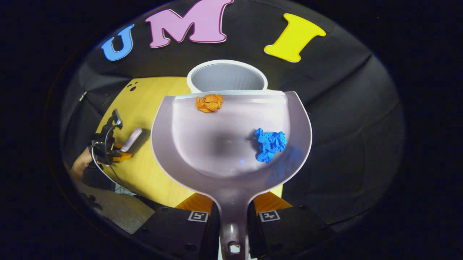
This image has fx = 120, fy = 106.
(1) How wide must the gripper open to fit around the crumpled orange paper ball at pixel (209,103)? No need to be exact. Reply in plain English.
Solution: Width-wise, the crumpled orange paper ball at pixel (209,103) comes in at 4 centimetres.
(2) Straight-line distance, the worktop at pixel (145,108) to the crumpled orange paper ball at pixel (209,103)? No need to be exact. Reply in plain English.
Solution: The Euclidean distance from the worktop to the crumpled orange paper ball at pixel (209,103) measures 56 centimetres.
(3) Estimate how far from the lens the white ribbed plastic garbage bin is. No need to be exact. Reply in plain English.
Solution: From the lens, the white ribbed plastic garbage bin is about 38 centimetres away.
